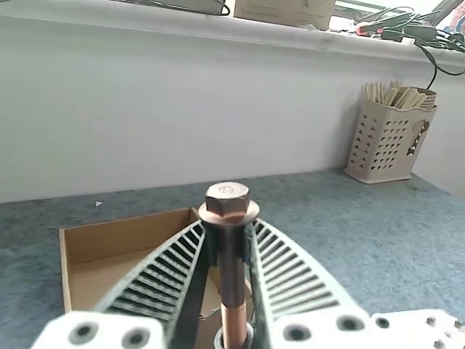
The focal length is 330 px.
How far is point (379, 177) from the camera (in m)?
0.69
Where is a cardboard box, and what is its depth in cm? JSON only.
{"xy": [100, 251], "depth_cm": 37.5}
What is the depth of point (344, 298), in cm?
8.6
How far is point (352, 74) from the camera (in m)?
0.63
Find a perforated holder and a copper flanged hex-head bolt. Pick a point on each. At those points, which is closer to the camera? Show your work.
Perforated holder: at (389, 134), depth ≈ 64.8 cm
Copper flanged hex-head bolt: at (228, 210), depth ≈ 12.3 cm
Compare the depths: 12.3 < 64.8
Closer: copper flanged hex-head bolt
